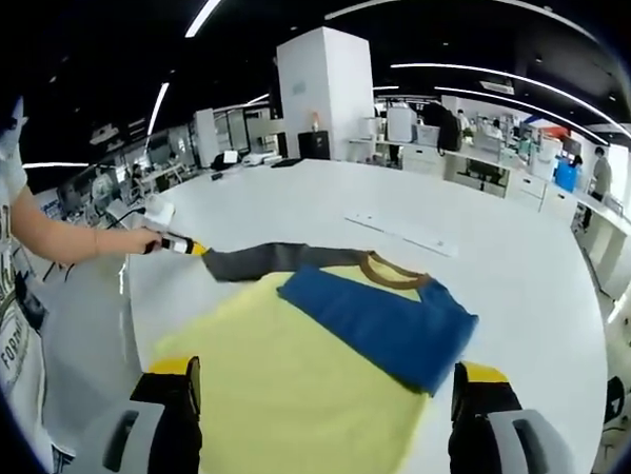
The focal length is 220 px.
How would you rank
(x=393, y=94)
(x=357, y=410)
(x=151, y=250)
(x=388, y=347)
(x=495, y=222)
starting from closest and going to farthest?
1. (x=357, y=410)
2. (x=388, y=347)
3. (x=151, y=250)
4. (x=495, y=222)
5. (x=393, y=94)

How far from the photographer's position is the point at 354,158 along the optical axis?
2.991 m

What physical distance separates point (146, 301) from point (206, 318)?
0.640ft

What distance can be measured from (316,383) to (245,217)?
0.567m

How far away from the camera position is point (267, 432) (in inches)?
6.54

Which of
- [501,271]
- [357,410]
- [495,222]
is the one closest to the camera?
[357,410]

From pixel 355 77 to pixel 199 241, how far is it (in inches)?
125.90

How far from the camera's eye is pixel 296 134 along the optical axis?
119.58 inches

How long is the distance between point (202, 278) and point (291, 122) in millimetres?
3141

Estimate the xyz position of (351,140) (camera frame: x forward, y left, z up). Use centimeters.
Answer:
(266.9, -44.9, 125.4)

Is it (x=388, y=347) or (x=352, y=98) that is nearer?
(x=388, y=347)

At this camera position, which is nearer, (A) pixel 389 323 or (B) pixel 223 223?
(A) pixel 389 323

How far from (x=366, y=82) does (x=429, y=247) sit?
3351 mm

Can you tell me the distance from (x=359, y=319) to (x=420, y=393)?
13.7 centimetres

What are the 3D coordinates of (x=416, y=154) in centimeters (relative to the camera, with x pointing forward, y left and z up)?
(209.0, -105.9, 90.4)

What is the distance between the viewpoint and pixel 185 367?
8.0cm

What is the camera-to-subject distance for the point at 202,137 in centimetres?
508.9

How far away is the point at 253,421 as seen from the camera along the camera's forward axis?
178 millimetres

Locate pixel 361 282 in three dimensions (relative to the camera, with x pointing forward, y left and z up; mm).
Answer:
(366, -79, -77)

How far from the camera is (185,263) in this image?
0.488 m

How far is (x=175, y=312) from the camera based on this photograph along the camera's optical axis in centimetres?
34.2

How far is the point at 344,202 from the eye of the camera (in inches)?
27.51

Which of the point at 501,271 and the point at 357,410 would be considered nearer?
the point at 357,410
